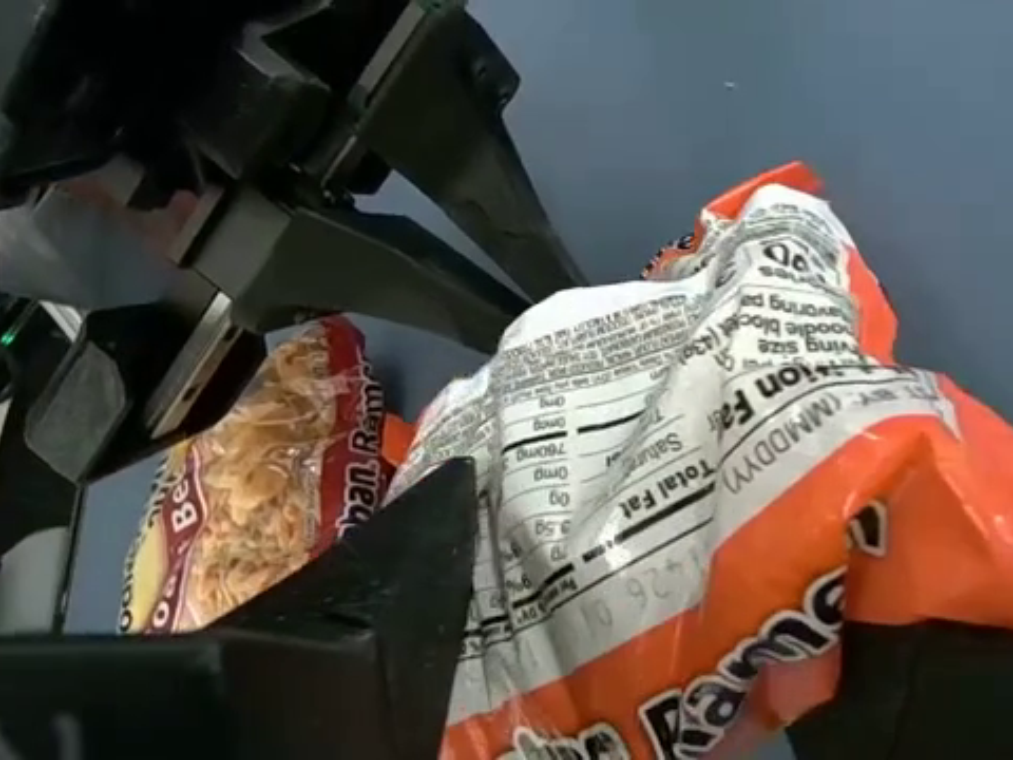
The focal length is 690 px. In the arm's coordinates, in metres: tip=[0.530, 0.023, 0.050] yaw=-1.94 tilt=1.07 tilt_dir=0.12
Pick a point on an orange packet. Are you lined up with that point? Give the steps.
Orange packet: at (767, 507)
Going straight down, the gripper lands at: (616, 491)
Gap right in the picture ≈ 0.032 m
Gap up in the picture ≈ -0.016 m
Picture right, in the arm's axes = (cos(yaw), sin(yaw)) = (cos(-1.94), sin(-1.94)) = (-0.361, -0.933)
Picture up, in the arm's axes = (-sin(yaw), cos(yaw)) = (0.933, -0.361)
Move = gap right × picture right + gap up × picture up = 0.032 × (-0.361, -0.933) + (-0.016) × (0.933, -0.361) = (-0.026, -0.024) m
New position = tip + move = (0.530, 0.023) + (-0.026, -0.024) = (0.504, -0.001) m
Length of the move = √((-0.026)² + (-0.024)²) = 0.035 m
Lined up (within 0.02 m)? 0.035 ≥ 0.02, so no
